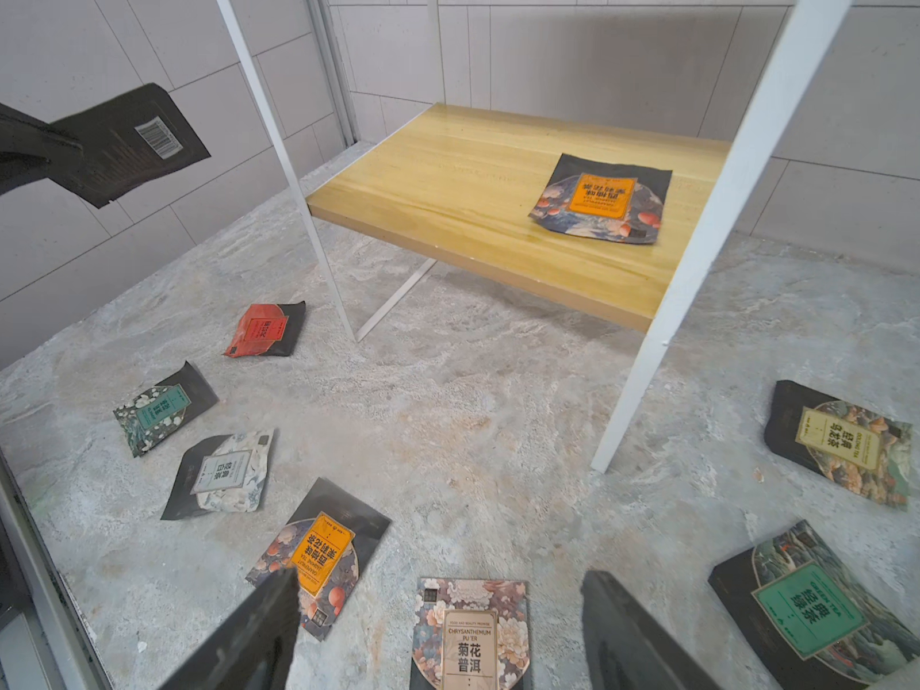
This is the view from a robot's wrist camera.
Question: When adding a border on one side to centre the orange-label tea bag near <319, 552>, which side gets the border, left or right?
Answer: left

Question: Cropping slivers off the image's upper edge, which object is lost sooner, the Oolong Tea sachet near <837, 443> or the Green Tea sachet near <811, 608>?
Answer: the Oolong Tea sachet

